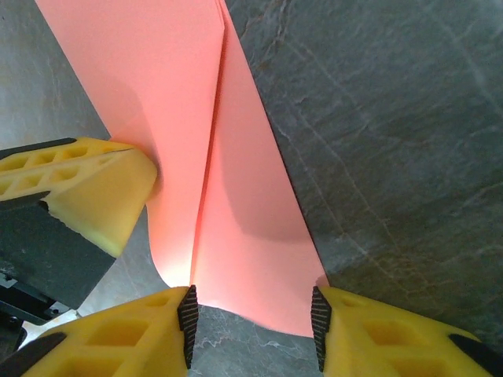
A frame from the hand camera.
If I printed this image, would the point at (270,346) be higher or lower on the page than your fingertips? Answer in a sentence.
In the image, the point at (270,346) appears lower than the fingertips.
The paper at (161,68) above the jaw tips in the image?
Yes.
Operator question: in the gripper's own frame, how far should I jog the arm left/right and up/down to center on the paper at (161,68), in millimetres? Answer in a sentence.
It's 31 millimetres to the left and 63 millimetres up in the gripper's frame.
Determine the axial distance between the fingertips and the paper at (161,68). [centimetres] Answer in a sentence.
Counting only the direction the gripper points, the paper at (161,68) is ahead of the jaw tips by 4.0 centimetres.
